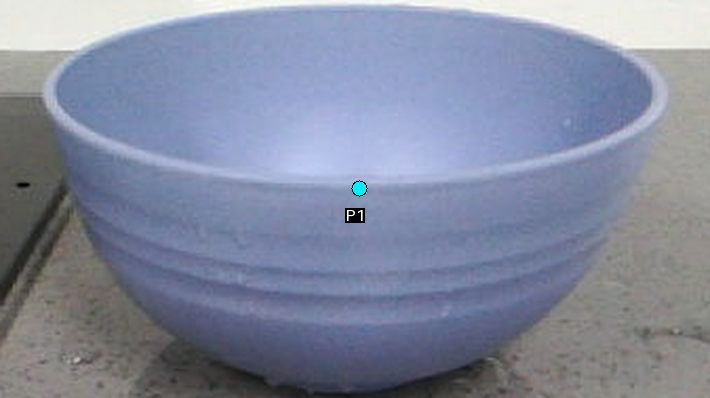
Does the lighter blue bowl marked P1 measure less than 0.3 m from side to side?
yes

